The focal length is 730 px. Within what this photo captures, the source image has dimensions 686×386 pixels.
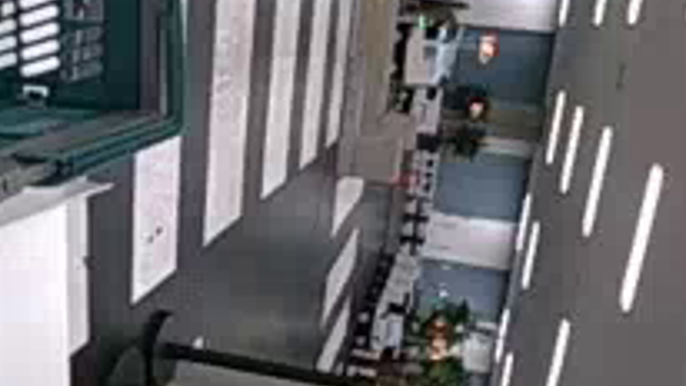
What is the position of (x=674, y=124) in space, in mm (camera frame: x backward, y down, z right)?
(-6073, -534, 2626)

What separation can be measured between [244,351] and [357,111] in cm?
315.4

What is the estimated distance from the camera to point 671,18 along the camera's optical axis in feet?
22.147

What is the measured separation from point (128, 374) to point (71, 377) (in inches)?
13.24

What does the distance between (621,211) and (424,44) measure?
3164 mm

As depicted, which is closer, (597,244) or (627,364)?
(627,364)

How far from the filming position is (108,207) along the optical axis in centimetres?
227.0

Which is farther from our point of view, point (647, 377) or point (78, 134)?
point (647, 377)

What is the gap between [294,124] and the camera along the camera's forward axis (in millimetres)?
4732

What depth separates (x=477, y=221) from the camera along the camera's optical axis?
14539mm

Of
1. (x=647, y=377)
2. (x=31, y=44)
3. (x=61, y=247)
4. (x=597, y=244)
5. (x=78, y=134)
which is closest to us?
(x=78, y=134)

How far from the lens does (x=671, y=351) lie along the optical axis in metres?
5.075

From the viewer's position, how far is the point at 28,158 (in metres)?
0.272

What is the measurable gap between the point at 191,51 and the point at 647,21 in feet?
19.830

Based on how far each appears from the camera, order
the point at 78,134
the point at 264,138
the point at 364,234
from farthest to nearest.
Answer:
the point at 364,234 > the point at 264,138 > the point at 78,134

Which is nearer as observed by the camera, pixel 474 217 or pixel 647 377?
pixel 647 377

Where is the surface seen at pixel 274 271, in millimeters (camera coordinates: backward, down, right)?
(-4791, 526, -462)

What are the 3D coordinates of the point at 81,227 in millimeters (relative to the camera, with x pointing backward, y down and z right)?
(-2109, 105, -787)

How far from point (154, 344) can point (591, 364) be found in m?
5.532

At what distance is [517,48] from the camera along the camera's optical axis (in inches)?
543.38

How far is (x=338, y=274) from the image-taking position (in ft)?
25.629

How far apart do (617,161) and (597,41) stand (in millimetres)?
2796

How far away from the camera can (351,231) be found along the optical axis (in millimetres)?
8334
